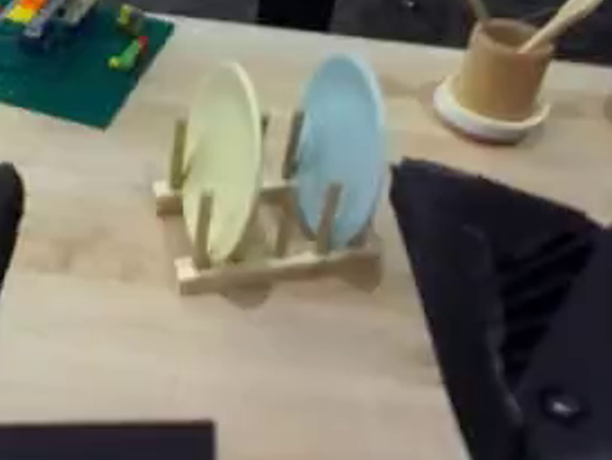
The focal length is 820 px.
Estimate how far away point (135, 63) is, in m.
0.654
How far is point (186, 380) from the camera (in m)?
0.431
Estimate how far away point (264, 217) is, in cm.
53.3
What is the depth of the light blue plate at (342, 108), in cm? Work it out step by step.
Actual size ≈ 11.1 cm
Edge pixels: (340, 56), (340, 246)
Size in pixels = 246 − 56 = 190 px
Distance = focal length × actual size ÷ size in pixels = 820 × 11.1 ÷ 190 = 47.9 cm
